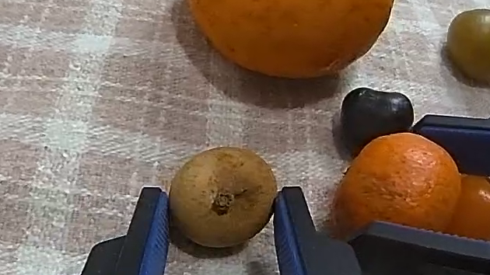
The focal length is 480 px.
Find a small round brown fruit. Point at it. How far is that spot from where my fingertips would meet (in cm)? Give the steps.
Where the fingertips would meet: pixel (221, 204), depth: about 13.1 cm
Small round brown fruit: pixel (224, 192), depth: about 11.3 cm
Ahead = object depth - fingertip depth = 11.3 - 13.1 = -1.8 cm
Right of the fingertips: about 0.1 cm
Down from the fingertips: about -0.8 cm
Straight-line distance = sqrt(ahead^2 + right^2 + down^2) = sqrt((-1.8)^2 + 0.1^2 + (-0.8)^2) = 2.0 cm
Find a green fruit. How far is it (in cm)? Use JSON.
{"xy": [484, 44], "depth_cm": 18.1}
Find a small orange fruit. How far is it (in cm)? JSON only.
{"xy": [406, 181], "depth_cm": 11.4}
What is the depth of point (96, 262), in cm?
9.1
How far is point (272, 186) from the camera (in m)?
0.121
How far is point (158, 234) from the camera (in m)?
0.105
